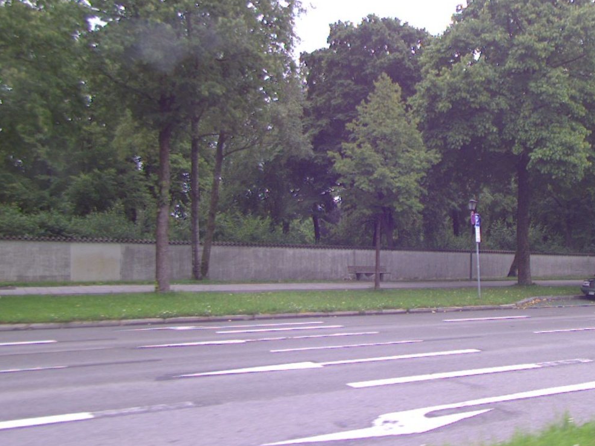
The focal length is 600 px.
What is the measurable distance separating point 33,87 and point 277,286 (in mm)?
9379

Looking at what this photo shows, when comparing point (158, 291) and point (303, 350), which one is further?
point (158, 291)

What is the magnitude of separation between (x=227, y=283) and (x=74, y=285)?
5126 millimetres

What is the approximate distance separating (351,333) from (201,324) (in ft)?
11.6

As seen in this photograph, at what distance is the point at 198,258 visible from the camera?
27.3m

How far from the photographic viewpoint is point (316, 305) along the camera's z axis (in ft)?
55.1

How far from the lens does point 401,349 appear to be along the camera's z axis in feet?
29.5

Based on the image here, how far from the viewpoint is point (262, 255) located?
3154 centimetres

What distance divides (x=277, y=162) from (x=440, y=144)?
13.6 metres

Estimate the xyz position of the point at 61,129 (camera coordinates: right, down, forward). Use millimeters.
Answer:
(-6311, -2419, 17158)

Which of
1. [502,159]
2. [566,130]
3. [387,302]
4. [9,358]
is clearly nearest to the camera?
[9,358]

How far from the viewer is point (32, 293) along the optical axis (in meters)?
17.3

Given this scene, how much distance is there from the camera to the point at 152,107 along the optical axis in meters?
18.4

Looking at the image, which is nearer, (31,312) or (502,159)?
(31,312)

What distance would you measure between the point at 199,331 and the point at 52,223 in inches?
734

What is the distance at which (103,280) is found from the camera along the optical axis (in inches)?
900

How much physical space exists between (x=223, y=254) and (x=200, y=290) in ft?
39.2

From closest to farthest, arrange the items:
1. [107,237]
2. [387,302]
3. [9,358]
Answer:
[9,358] → [387,302] → [107,237]

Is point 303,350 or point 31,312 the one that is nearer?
point 303,350

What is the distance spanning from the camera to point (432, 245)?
119 feet

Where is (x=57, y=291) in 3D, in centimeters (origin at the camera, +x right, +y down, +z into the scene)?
(-685, 192, 1811)

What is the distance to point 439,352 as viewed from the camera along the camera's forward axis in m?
8.64

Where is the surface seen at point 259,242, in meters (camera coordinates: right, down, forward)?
(-1.92, 0.96, 31.52)
